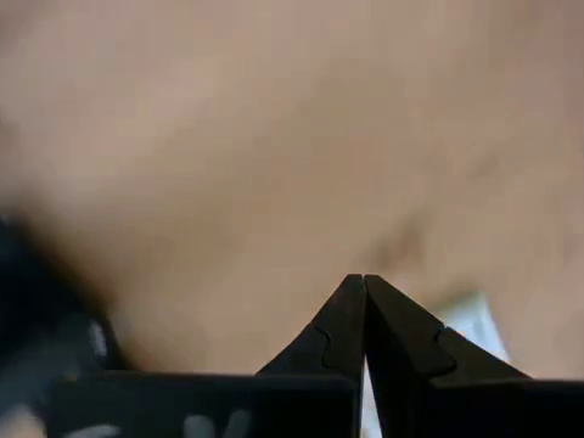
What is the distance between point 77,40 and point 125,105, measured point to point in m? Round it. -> 0.04
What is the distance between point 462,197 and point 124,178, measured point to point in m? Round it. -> 0.21
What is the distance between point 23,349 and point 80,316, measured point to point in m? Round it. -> 0.03
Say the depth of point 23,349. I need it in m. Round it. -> 0.24
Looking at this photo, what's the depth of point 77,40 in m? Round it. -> 0.24
